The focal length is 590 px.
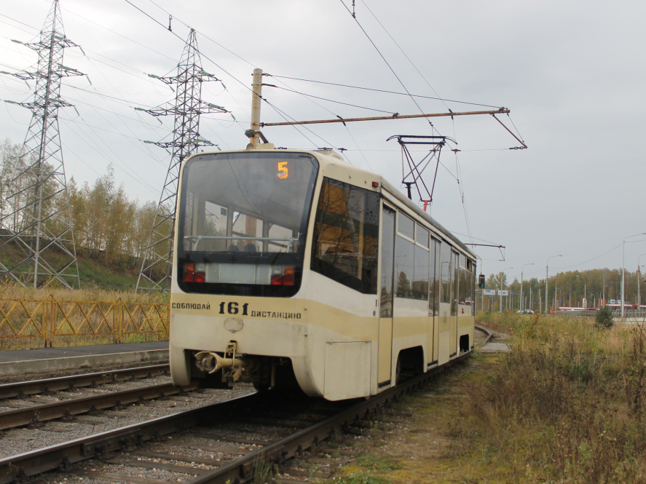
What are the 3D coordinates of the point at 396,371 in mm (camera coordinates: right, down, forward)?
(1007, 1774, 8077)

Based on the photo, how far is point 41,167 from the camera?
31088 millimetres

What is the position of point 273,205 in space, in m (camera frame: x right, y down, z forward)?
(-0.55, -0.40, 6.54)

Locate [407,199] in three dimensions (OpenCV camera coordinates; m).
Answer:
(1.22, -0.62, 8.49)

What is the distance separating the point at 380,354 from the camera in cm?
713

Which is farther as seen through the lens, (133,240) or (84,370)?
(133,240)

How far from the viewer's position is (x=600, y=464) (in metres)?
4.80

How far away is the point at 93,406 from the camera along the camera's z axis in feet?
25.5

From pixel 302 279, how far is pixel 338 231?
2.62ft

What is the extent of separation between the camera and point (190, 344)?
260 inches

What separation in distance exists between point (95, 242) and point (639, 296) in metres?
55.4

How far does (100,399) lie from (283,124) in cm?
967

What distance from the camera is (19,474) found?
4673mm

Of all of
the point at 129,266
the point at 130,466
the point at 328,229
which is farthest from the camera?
the point at 129,266

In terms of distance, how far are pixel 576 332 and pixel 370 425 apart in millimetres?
11145

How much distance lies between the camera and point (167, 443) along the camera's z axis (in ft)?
20.2

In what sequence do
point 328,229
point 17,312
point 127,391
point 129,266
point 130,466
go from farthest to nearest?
1. point 129,266
2. point 17,312
3. point 127,391
4. point 328,229
5. point 130,466

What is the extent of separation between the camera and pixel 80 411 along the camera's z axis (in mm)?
7627

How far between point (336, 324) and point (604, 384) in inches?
200

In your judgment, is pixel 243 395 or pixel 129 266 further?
pixel 129 266

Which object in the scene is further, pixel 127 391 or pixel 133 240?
pixel 133 240

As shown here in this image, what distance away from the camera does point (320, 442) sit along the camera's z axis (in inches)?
255

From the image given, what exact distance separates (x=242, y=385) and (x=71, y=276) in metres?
42.1
